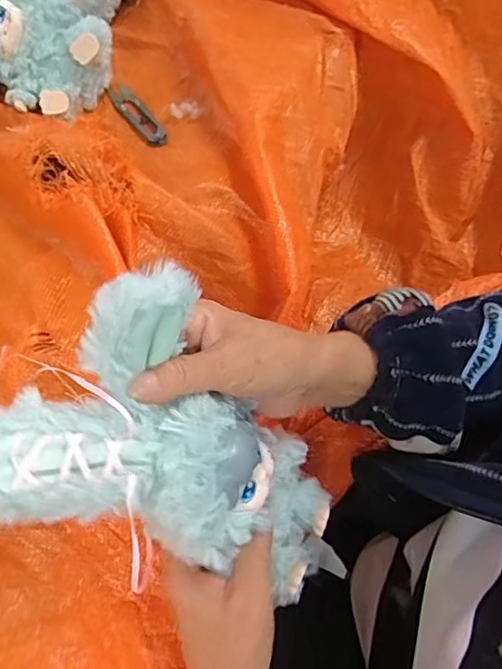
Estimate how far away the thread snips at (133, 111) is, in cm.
51.8
